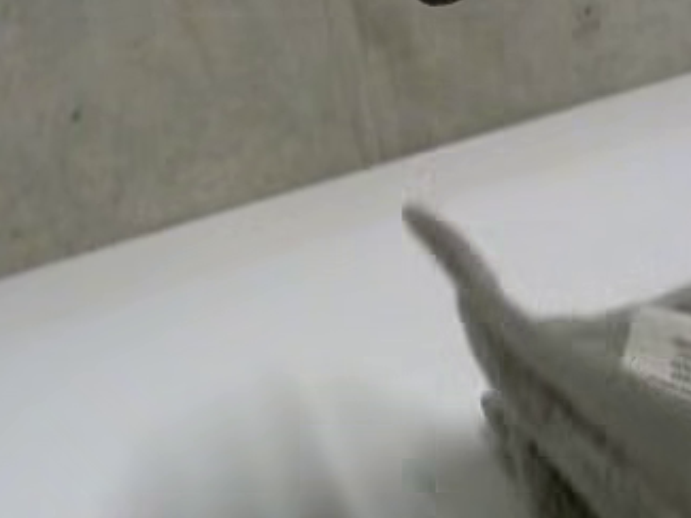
1. distance camera point (447, 330)
~344 mm
2. Based on this photo, what's the distance between point (330, 175) and point (439, 238)?
~285 mm
3. Estimate, in the real 3D scene, the distance from point (602, 236) to point (322, 385).
~159 mm
4. Is the distance from the camera to point (330, 175) smaller than the distance from the camera to point (439, 238)?
No
5. Determine whether point (462, 243) is positioned farther from the camera than point (322, 385).
Yes
6. Where along the depth axis is point (602, 236), counting from the camera?
~394 mm
